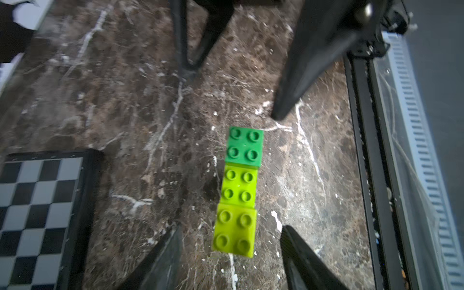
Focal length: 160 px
1. Which half of the photo, right or left, would you crop off to get rid of the part of the chequered board at (39, 184)?
left
2. Sweeping sideways from the photo's centre, which direction gets you to the edge without ever passing the chequered board at (39, 184), left or right?
right
